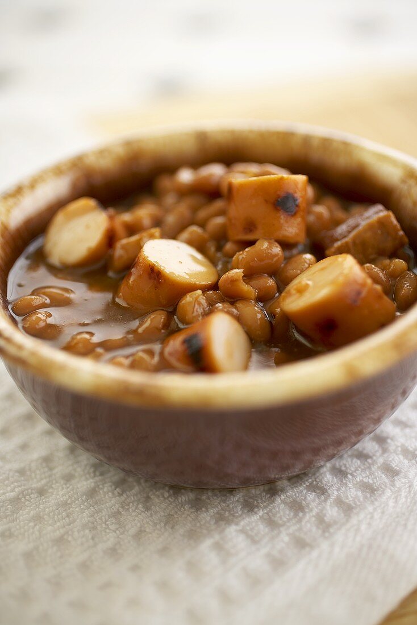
Q1. How long is it, the browned meat chunk at (366, 236) (mm)?
A1. 26

Q2. Is the breadth of the sliced frankfurter at (336, 302) smaller than 10mm? Reply YES or NO.
A2. NO

Q3. Which one is more distant from the lens: the browned meat chunk at (366, 236) or the sliced frankfurter at (336, 302)?
A3. browned meat chunk

